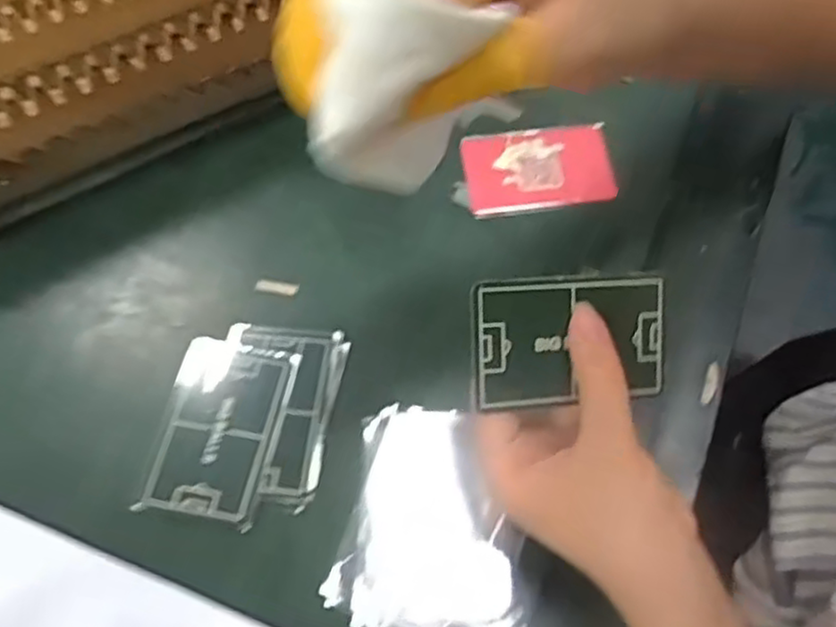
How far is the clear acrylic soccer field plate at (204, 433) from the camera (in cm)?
34.1
